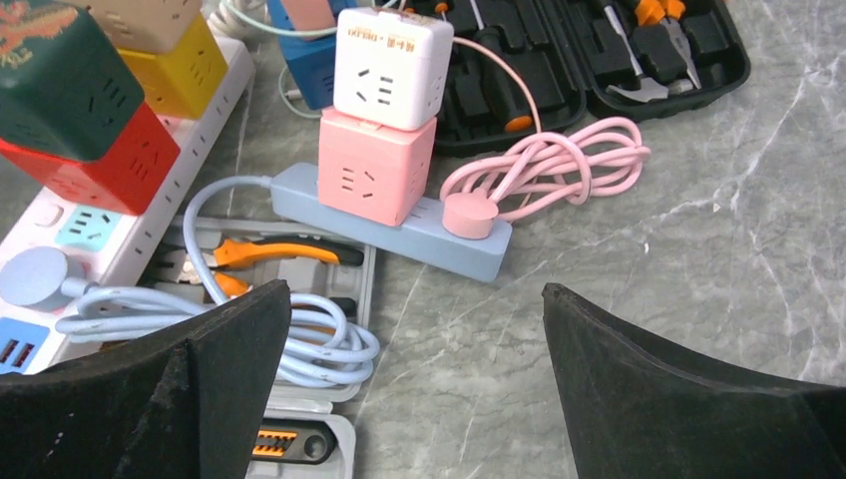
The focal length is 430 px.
1. If the pink cube socket and the white power strip traded places, would the white power strip end up to the left or right of the pink cube socket?
right
2. Suppose a tracker confused the two and placed the white power strip at the pink cube socket's location. In the image, is its error toward the left or right?
right
3. Should a planner that only sees the left half of the picture be able to grasp the green cube adapter?
yes
4. Is the claim 'the green cube adapter is not on the left side of the photo' correct?
no
